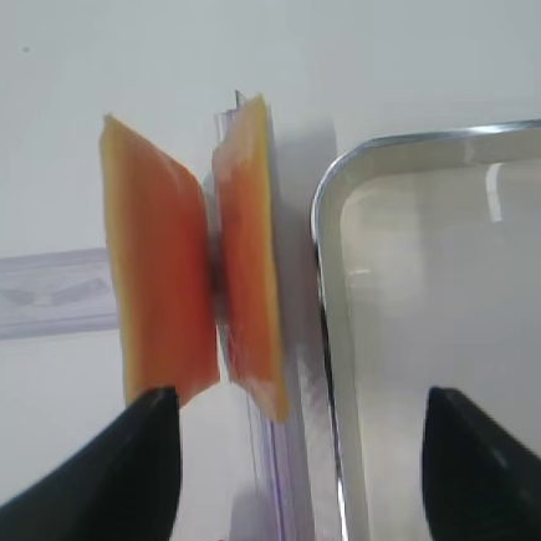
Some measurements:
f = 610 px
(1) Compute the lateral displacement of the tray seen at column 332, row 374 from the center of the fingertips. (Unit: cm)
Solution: right by 1.5
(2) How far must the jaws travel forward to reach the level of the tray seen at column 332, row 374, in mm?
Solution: 115
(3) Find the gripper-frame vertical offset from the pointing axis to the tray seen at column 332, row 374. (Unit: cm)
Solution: down by 6.0
